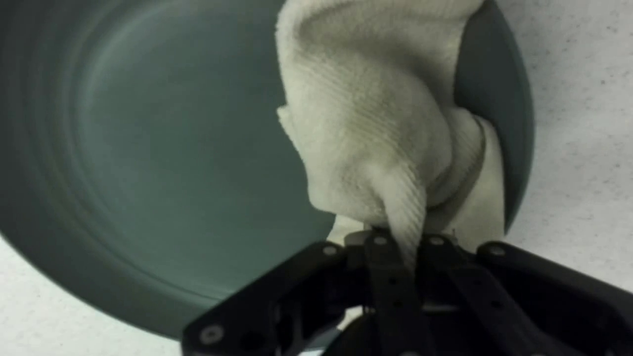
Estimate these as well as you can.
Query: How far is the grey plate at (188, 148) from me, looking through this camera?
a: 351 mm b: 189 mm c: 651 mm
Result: b: 189 mm
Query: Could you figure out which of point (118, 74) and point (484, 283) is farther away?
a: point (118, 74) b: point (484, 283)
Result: a: point (118, 74)
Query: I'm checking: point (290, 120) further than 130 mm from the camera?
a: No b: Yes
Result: b: Yes
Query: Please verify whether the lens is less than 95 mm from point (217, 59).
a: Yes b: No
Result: b: No
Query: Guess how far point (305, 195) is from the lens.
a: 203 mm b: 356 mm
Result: a: 203 mm
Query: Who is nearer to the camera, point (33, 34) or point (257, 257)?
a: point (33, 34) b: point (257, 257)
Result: a: point (33, 34)
